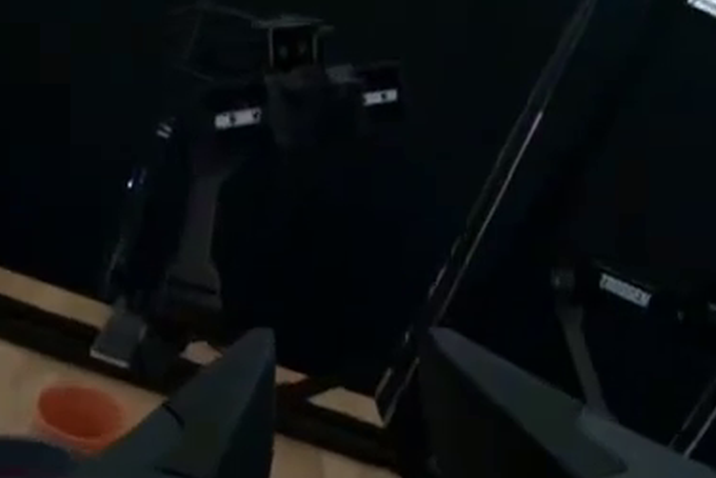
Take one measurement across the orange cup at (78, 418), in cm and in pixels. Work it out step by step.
Actual size ≈ 7.2 cm
Opposite edges: (37, 418), (122, 418)
Size in the image = 122 − 37 = 85 px
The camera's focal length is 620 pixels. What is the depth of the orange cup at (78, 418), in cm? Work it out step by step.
Depth = focal length × actual size ÷ size in the image = 620 × 7.2 ÷ 85 = 52.5 cm
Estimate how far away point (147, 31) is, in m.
1.321
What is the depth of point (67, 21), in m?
1.307
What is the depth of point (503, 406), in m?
0.074
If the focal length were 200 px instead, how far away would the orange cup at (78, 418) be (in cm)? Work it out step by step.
Depth = focal length × actual size ÷ size in the image = 200 × 7.2 ÷ 85 = 16.9 cm
